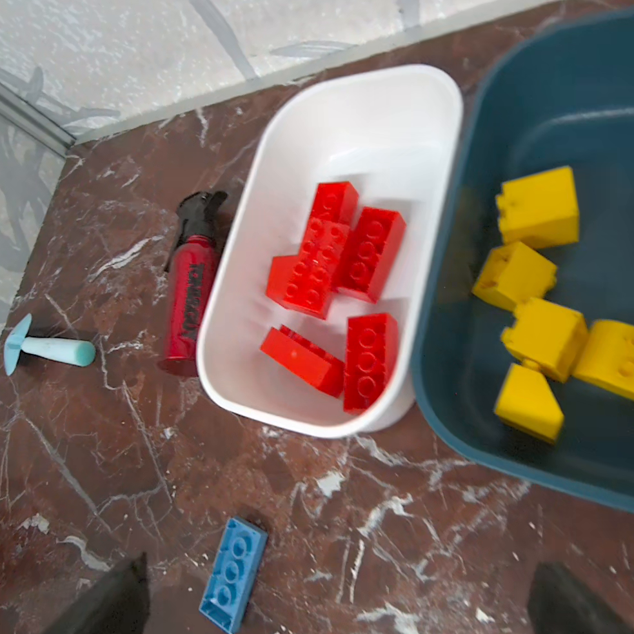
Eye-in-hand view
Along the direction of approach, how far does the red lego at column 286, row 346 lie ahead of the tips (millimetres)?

The red lego at column 286, row 346 lies ahead of the gripper tips, along the gripper axis, by 222 mm.

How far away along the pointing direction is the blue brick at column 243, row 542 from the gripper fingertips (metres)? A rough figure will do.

Moving straight along its axis, the tool tip reaches the level of the blue brick at column 243, row 542 after 0.16 m.

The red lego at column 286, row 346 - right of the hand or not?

Nope.

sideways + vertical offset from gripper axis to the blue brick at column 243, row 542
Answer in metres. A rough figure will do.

The in-plane displacement from the gripper axis to the blue brick at column 243, row 542 amounts to 0.06 m to the left and 0.18 m down.

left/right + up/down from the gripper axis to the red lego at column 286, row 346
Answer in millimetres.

In the end effector's frame, pointing the fingers straight at the red lego at column 286, row 346 calls for a shift of 31 mm to the left and 67 mm down.

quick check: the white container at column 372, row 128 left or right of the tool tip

From the hand's current position, the white container at column 372, row 128 is to the right.

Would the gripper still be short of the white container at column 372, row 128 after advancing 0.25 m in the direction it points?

Yep.

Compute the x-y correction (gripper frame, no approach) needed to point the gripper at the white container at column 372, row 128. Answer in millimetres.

Aligning the claw with the white container at column 372, row 128 in gripper coordinates takes 37 mm to the right and 66 mm up.

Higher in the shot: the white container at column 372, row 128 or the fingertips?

The white container at column 372, row 128 is higher in the shot.

